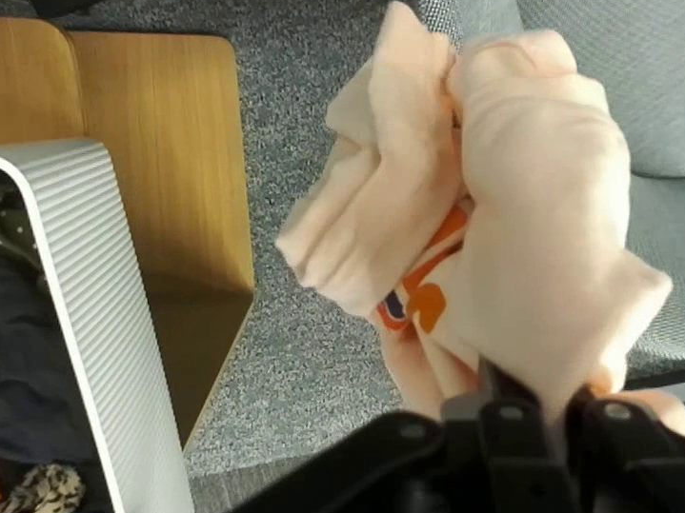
**Question:** What's farther from the viewpoint: the spot at column 354, row 377 or the spot at column 178, row 397? Use a full sentence.
**Answer:** Between the spot at column 354, row 377 and the spot at column 178, row 397, the greater distance from the camera belongs to the spot at column 354, row 377.

**Question:** What's farther from the viewpoint: the spot at column 119, row 468 or the spot at column 171, row 77? Use a full sentence.
**Answer:** Between the spot at column 119, row 468 and the spot at column 171, row 77, the greater distance from the camera belongs to the spot at column 171, row 77.

**Question:** I want to know how far the spot at column 223, row 454 is from the camera. Use a full sentence.
**Answer:** The depth of the spot at column 223, row 454 is 1.39 m.

